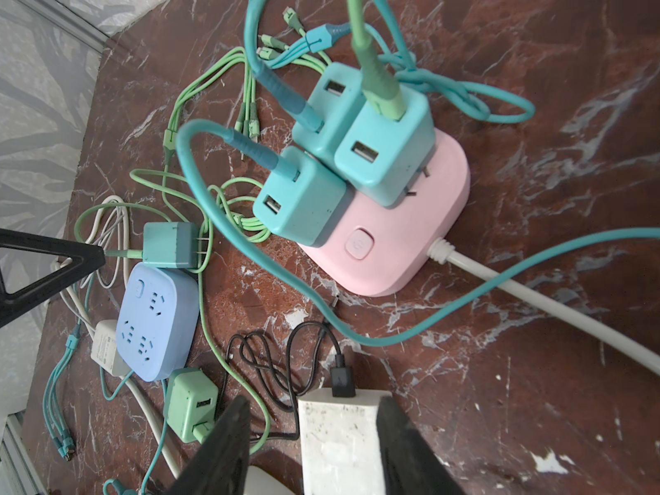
1. How wide do my fingers need to spread to hold the plug seen at (299, 207)? (in inches)
1.8 in
2. distance from the plug seen at (299, 207) to the pink rounded power strip seen at (373, 251)? (in inches)
2.0 in
3. I want to know how far the light blue socket seen at (338, 109) is from the camera. (in inches)
5.1 in
4. How far away from the viewer does the plug seen at (299, 207) sit? (in inches)
5.5 in
